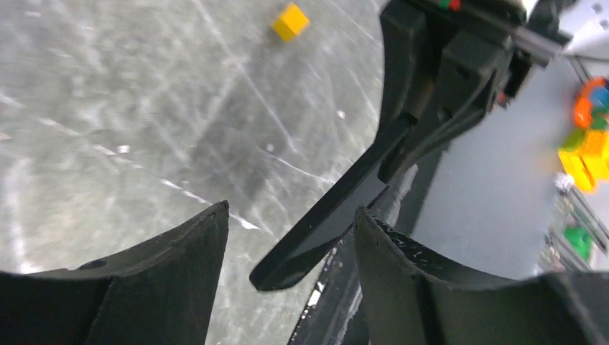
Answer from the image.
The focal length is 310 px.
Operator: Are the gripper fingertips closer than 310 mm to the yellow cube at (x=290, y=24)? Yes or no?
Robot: yes
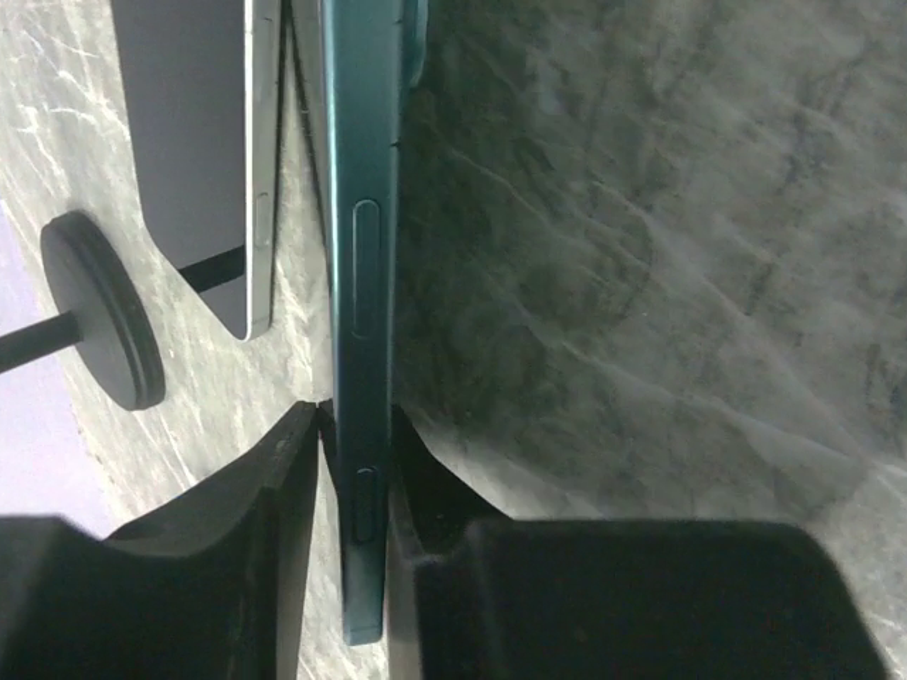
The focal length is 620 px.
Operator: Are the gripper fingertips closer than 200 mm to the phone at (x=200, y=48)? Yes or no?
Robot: yes
